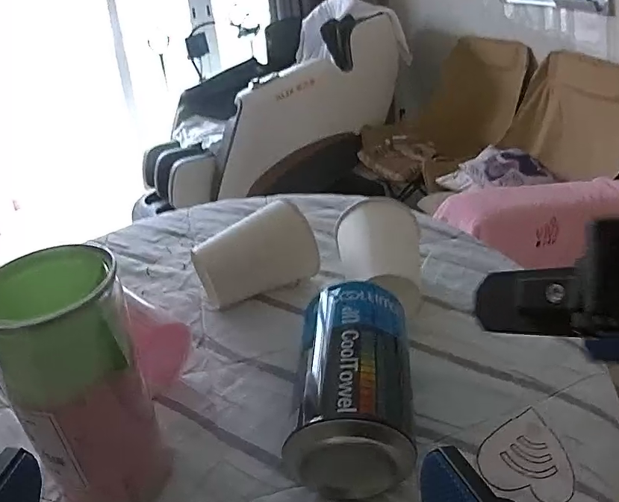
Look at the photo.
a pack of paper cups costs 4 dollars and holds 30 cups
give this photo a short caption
containers on a living room table
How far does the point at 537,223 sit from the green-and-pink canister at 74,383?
About 3.1 feet.
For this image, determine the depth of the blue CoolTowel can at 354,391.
It's roughly 0.6 feet from the lens.
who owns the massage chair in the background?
i can't tell who owns it from a photo.
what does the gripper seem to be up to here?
it looks like it's being used to handle or sort the containers on the table.
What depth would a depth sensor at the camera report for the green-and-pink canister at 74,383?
Roughly 0.5 feet.
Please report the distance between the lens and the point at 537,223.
Looks like 2.9 feet.
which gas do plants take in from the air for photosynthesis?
carbon dioxide
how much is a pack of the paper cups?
4 dollars
